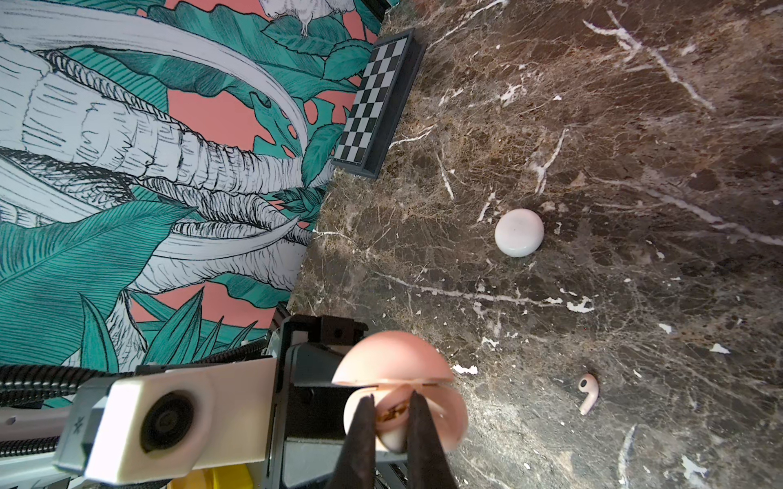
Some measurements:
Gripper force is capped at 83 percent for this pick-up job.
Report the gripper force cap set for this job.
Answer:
The gripper force cap is 83 percent.
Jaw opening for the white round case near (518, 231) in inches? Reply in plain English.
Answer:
Something like 1.9 inches.
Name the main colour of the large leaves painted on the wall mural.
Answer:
Teal green
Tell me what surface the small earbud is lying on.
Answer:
A brown marble-patterned surface
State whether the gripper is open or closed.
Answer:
The gripper's dark fingertips look nearly closed, with only a narrow gap between them.
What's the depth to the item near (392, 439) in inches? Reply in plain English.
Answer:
It's about 3.8 inches away.
